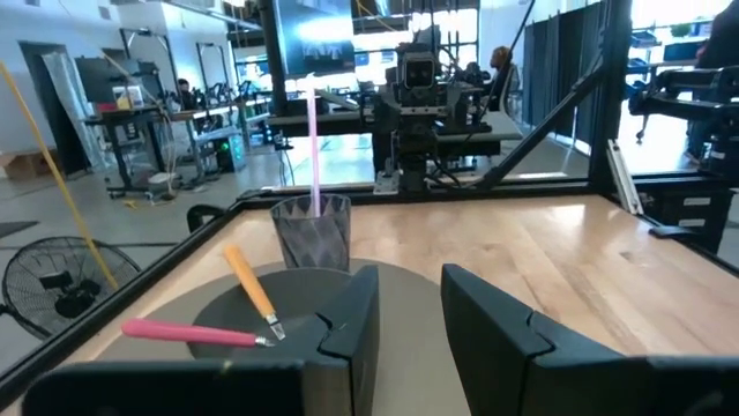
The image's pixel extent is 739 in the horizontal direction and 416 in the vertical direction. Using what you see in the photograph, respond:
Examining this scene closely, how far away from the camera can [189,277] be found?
54.5 centimetres

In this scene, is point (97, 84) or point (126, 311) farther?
point (97, 84)

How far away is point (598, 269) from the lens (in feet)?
1.550

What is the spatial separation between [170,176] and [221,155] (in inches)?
29.53

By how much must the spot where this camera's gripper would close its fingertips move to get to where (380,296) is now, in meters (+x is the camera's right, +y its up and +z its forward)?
(0.000, -0.082, 0.350)

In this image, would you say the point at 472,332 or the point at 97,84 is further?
the point at 97,84

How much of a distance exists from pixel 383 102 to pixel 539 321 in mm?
544

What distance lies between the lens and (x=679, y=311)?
15.11 inches

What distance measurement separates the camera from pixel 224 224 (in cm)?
74.3

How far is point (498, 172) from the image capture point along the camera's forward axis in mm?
732

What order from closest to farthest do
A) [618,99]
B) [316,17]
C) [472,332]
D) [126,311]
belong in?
[472,332], [126,311], [618,99], [316,17]

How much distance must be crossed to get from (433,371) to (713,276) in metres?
0.365

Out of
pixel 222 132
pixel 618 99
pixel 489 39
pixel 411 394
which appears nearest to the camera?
pixel 411 394

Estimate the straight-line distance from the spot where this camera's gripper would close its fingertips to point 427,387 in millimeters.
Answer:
250

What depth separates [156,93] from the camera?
4.111 metres

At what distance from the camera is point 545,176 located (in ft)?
2.660

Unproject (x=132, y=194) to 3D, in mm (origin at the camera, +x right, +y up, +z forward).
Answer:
(-2680, 211, 4148)

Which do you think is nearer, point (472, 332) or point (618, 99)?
point (472, 332)

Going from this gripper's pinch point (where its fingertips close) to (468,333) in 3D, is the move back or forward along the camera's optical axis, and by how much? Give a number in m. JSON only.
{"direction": "back", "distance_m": 0.026}

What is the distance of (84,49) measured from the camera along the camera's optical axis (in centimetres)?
452.8

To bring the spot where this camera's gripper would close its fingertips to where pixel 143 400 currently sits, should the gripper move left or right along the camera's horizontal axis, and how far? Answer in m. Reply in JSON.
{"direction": "left", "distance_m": 0.033}

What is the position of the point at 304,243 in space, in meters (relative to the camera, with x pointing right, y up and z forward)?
(-0.076, -0.033, 0.417)

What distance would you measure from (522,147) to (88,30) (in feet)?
18.865

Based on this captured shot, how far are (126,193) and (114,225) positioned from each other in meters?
1.080

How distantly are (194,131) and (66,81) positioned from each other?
1.634 meters

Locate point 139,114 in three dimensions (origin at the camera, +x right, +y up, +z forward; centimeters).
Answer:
(-237.1, 100.3, 377.6)

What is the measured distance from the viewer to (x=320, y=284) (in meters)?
0.413
